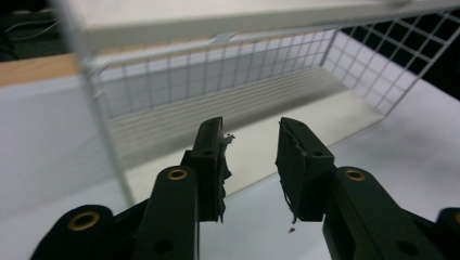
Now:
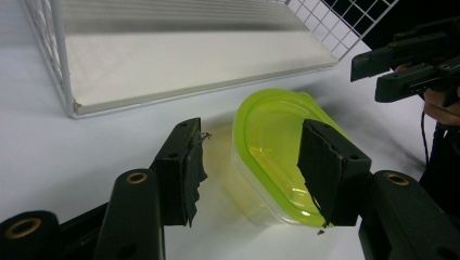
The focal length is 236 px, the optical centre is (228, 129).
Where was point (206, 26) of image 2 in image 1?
[244, 120]
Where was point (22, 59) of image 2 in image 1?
[110, 191]
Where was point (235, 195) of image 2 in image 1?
out of view
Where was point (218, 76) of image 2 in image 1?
[258, 172]
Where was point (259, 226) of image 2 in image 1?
out of view
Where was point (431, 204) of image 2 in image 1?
on the gripper
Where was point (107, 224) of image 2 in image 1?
on the gripper
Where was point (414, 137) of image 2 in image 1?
out of view
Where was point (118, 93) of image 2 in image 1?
hidden
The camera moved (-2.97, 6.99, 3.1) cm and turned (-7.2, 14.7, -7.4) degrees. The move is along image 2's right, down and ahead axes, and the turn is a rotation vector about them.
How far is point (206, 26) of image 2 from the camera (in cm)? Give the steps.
In image 1: (244, 120)
Lens distortion: small
With the camera's turn undone = (244, 120) rotated by (7.2, -14.7, 7.4) degrees = (186, 88)
Parallax in y = 88 − 26 = 62 px
Pixels from centre = 88 − 129 = -41 px
Depth = (focal length × move down − pixels from centre × move ahead) / parallax = (236 × 6.99 − (-41) × 3.1) / 62 = (1649.64 − (-127.1)) / 62 = 1776.74 / 62 = 28.7 cm
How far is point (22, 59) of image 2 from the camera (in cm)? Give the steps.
In image 1: (110, 191)
Lens distortion: small
With the camera's turn undone = (110, 191) rotated by (7.2, -14.7, 7.4) degrees = (18, 146)
Parallax in y = 146 − 59 = 87 px
Pixels from centre = 146 − 129 = 17 px
Depth = (focal length × move down − pixels from centre × move ahead) / parallax = (236 × 6.99 − 17 × 3.1) / 87 = (1649.64 − 52.7) / 87 = 1596.94 / 87 = 18.4 cm
